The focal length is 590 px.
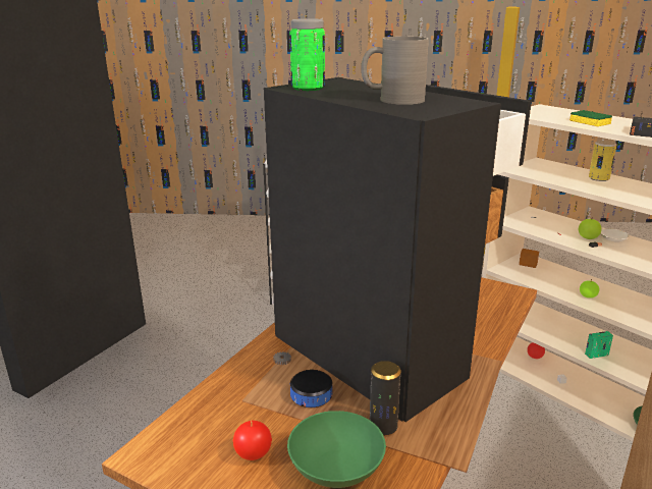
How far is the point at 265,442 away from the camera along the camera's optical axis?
40.10 inches

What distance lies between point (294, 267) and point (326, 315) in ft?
0.405

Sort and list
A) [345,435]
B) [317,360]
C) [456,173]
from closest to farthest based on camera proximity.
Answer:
[456,173], [345,435], [317,360]

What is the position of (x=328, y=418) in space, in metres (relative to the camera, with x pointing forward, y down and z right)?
(1.080, 0.317, 0.005)

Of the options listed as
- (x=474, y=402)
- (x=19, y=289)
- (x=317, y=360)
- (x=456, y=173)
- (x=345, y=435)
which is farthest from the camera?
(x=19, y=289)

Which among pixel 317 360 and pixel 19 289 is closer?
pixel 317 360

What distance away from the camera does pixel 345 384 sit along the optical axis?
1.228 metres

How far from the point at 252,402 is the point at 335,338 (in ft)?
0.687

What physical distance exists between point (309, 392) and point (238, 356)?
244 mm

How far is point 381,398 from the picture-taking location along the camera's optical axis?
1.052m

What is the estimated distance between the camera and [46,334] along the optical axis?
85.90 inches

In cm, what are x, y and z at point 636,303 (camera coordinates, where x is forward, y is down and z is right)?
(198.7, 19.7, 104.1)

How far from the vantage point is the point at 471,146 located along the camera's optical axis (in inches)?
38.93

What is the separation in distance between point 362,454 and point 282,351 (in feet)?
1.148

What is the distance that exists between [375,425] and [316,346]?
0.272 metres

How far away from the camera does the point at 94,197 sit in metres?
2.246

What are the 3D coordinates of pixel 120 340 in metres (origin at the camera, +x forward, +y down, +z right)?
(2.519, 0.410, -0.873)

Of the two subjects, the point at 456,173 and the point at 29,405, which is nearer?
the point at 456,173

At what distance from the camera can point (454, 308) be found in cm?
111.5

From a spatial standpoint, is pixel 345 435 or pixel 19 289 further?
pixel 19 289

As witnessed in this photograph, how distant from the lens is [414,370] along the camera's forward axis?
3.561 feet

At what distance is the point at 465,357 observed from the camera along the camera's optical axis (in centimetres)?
120.2

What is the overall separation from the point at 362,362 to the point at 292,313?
0.713 ft
